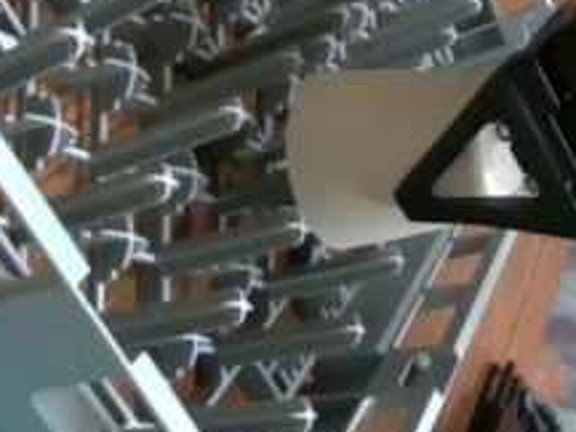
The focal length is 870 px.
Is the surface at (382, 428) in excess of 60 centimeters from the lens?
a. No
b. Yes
a.
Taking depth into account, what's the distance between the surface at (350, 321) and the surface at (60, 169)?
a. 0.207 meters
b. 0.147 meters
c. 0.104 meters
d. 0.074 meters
b.
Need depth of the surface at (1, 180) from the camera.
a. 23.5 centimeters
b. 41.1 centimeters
a.
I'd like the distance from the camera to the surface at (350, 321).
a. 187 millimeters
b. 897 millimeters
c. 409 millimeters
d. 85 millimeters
c.
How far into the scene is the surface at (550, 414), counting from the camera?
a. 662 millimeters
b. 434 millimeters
a.
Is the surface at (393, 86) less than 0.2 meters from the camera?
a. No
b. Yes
a.
